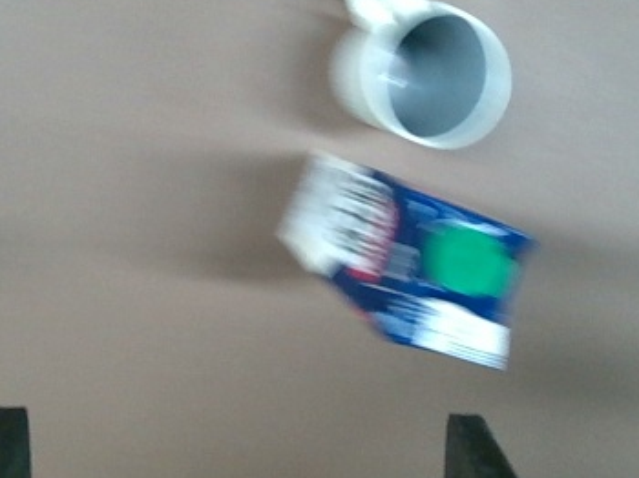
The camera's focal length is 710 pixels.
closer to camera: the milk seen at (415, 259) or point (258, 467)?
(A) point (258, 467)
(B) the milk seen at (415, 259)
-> (B) the milk seen at (415, 259)
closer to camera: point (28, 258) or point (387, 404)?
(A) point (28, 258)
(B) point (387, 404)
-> (A) point (28, 258)
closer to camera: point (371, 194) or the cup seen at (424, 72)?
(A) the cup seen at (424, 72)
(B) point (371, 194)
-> (B) point (371, 194)
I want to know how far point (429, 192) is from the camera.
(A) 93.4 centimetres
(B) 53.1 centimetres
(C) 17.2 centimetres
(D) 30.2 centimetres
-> (B) 53.1 centimetres
